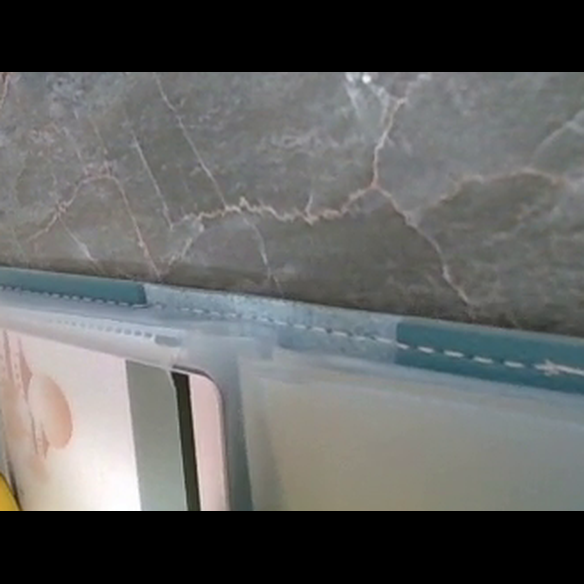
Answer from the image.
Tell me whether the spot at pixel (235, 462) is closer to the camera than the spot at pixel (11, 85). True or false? true
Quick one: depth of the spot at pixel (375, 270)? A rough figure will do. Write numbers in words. eight centimetres
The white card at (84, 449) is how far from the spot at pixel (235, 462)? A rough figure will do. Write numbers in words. three centimetres
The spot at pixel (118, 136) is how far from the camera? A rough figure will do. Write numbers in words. ten centimetres
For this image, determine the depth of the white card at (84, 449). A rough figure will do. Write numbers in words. eleven centimetres
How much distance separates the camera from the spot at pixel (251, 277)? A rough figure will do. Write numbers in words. nine centimetres
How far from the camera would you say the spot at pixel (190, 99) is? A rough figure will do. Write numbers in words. nine centimetres
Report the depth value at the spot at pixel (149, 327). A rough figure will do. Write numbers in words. nine centimetres
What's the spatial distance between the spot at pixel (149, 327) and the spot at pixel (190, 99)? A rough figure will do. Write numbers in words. three centimetres
